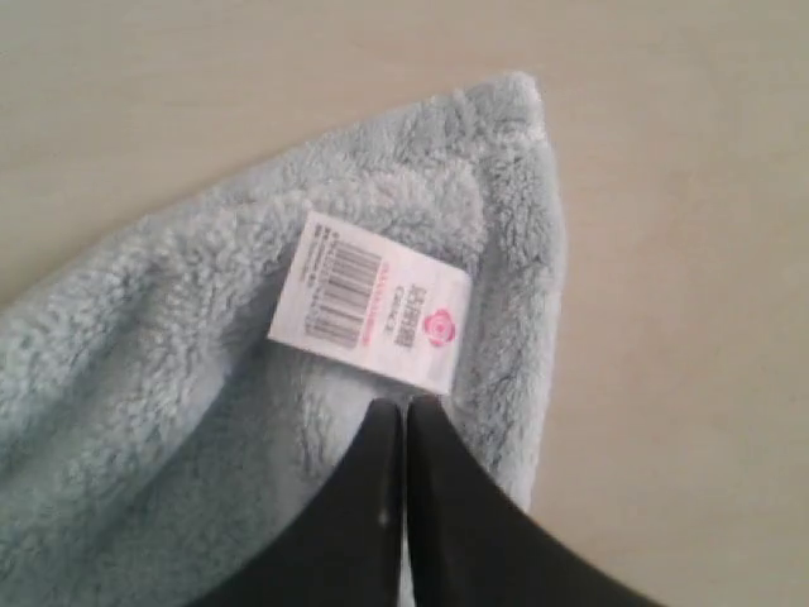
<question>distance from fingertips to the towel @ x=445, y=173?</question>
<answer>6.9 cm</answer>
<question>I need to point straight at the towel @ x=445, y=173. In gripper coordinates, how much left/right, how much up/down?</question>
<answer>1.2 cm to the right, 4.1 cm up</answer>
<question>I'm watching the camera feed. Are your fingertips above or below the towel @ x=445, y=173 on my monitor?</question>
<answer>below</answer>
